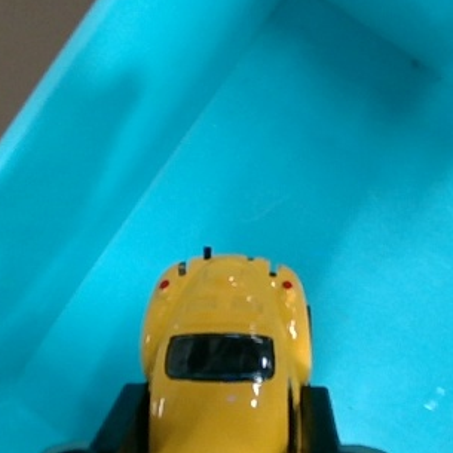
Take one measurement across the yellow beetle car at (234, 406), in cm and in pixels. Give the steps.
Real size: about 3.7 cm
Endpoints: (150, 406), (299, 406)
Size in the image = 299 - 150 = 149 px
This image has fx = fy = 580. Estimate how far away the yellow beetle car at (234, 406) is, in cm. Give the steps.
Depth = focal length * real size / size in the image = 580 * 3.7 / 149 = 14.4 cm
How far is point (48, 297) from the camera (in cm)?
23.8
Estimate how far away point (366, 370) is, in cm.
23.3
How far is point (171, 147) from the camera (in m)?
0.244
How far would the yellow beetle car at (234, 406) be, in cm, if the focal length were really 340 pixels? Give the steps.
Depth = focal length * real size / size in the image = 340 * 3.7 / 149 = 8.4 cm
